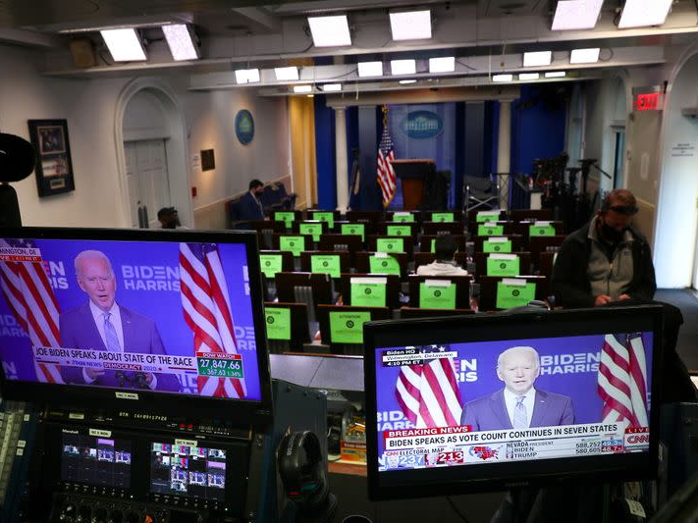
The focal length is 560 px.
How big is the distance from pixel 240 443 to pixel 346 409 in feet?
2.49

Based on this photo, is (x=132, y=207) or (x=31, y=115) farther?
(x=132, y=207)

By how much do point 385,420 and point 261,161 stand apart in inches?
521

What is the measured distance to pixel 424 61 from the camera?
8.12 m

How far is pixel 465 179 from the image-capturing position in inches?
573

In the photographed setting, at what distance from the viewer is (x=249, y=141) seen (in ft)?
43.3

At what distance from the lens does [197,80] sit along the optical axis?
32.1 feet

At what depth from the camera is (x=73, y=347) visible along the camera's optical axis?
1.43 metres

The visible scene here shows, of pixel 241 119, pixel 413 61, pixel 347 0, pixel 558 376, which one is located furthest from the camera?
pixel 241 119

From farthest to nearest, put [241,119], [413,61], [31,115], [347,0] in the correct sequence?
1. [241,119]
2. [413,61]
3. [31,115]
4. [347,0]

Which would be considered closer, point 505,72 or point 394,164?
point 505,72

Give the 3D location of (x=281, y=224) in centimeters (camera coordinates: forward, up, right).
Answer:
(846, 56, -101)

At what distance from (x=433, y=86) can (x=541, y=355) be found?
11490 mm

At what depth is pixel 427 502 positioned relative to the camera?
1754 millimetres

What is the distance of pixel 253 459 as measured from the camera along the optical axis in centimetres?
136

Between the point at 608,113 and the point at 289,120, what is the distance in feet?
27.9

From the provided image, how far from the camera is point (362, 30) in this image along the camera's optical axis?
5.38 metres

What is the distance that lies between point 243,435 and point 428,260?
14.9 feet

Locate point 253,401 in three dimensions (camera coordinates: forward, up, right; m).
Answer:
(1.34, -0.33, -0.23)

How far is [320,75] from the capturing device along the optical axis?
8.69 metres

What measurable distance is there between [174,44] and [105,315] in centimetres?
493

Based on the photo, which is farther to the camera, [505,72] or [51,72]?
[505,72]

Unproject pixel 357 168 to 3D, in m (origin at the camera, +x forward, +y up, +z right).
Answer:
(15.18, 2.51, 0.24)
